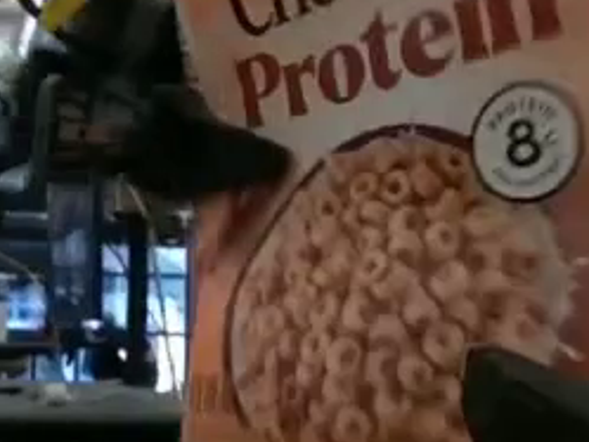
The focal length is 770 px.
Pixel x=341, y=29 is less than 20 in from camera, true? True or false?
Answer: True
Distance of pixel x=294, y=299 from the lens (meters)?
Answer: Maybe 0.34 m.
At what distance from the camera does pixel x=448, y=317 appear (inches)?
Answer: Close to 12 in.
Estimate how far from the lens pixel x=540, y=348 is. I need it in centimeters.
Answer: Roughly 28 cm.
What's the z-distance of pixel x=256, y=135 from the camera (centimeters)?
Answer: The depth is 36 cm.
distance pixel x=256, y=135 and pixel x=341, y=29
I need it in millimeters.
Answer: 64 mm or so.
